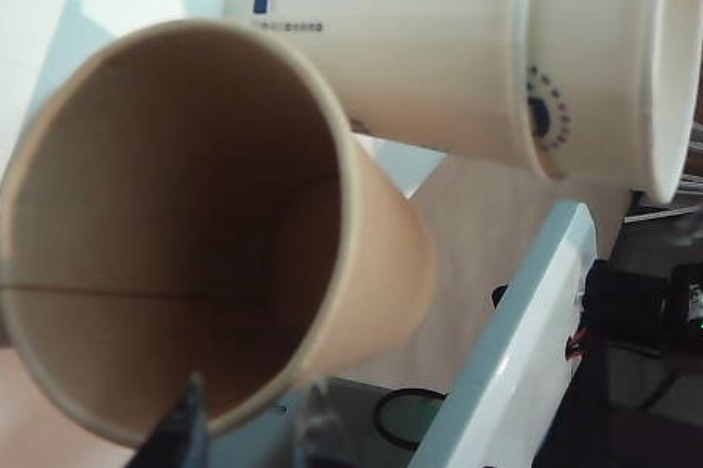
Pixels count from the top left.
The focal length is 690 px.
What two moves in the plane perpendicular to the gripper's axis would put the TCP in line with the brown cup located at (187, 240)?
Left by 2.6 centimetres, then down by 3.0 centimetres.

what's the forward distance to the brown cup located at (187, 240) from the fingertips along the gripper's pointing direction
About 7.6 centimetres.

